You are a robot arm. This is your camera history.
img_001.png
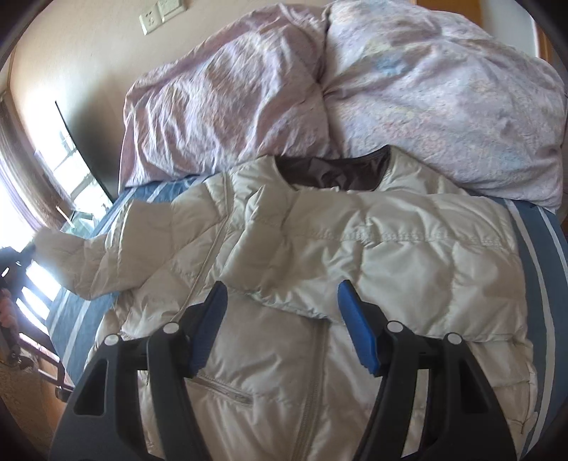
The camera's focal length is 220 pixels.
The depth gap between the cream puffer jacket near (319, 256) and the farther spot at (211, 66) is 9.5 centimeters.
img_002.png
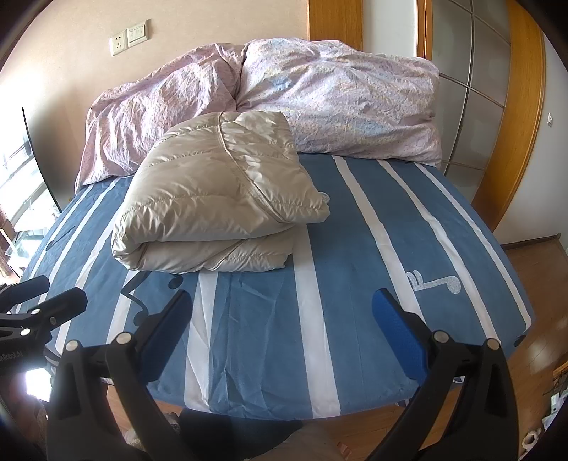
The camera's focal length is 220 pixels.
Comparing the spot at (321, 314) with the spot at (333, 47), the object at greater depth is the spot at (333, 47).
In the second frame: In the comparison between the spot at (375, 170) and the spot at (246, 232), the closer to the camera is the spot at (246, 232).
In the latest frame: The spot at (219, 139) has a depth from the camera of 30.5 centimeters.
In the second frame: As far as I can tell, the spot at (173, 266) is 24.9 centimeters from the camera.
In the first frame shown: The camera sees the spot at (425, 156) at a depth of 27.7 centimeters.
